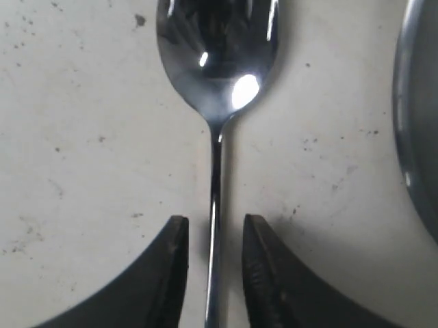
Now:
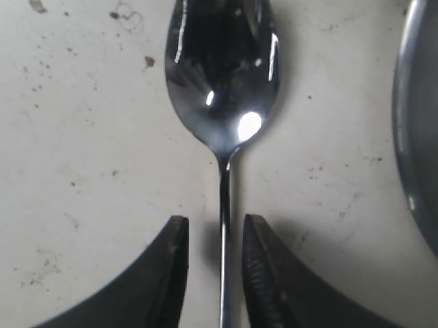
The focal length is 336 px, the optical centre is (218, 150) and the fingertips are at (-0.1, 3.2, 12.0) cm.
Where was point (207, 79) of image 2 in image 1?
[202, 35]
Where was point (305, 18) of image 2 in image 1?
out of view
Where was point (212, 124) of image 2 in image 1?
[205, 89]
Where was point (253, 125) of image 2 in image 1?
[249, 91]
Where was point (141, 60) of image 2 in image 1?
[131, 18]
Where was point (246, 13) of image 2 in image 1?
out of view
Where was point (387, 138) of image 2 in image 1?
[385, 110]
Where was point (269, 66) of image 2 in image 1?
[267, 24]
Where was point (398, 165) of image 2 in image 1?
[395, 138]
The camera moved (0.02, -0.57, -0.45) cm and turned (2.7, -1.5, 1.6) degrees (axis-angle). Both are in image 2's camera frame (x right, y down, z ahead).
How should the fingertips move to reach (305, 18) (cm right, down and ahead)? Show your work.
Match in image 1: out of view, so can't triangulate
Depth by eye ≈ 11.8 cm
Right of the camera = (x − centre x) × depth ÷ focal length = (305 − 218) × 11.8 ÷ 336 = 3.1 cm
Down from the camera = (y − centre y) × depth ÷ focal length = (18 − 150) × 11.8 ÷ 336 = -4.6 cm
Offset = (right, down, depth) − fingertips = (3.1, -4.6, 11.8) − (-0.1, 3.2, 12.0) = (3.2, -7.8, -0.2) cm
Would closing now pinch that exact spot? no
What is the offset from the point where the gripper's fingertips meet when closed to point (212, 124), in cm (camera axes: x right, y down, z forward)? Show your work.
Match in image 1: (205, 89)
Lens distortion: small
Corrected for the turn = (205, 89) rotated by (-2.7, 1.5, -1.6) degrees = (212, 106)
Disparity in y = 106 − 124 = -18 px
Pixels from centre = 106 − 150 = -44 px
Depth = (focal length × move down − pixels from centre × move ahead) ÷ disparity = (336 × (-0.57) − (-44) × (-0.45)) ÷ (-18) = (-191.52 − 19.8) ÷ (-18) = -211.32 ÷ (-18) = 11.7 cm
Right of the camera = (x − centre x) × depth ÷ focal length = (212 − 218) × 11.7 ÷ 336 = -0.2 cm
Down from the camera = (y − centre y) × depth ÷ focal length = (124 − 150) × 11.7 ÷ 336 = -0.9 cm
Offset = (right, down, depth) − fingertips = (-0.2, -0.9, 11.7) − (-0.1, 3.2, 12.0) = (-0.1, -4.1, -0.3) cm
Would closing now pinch that exact spot? no
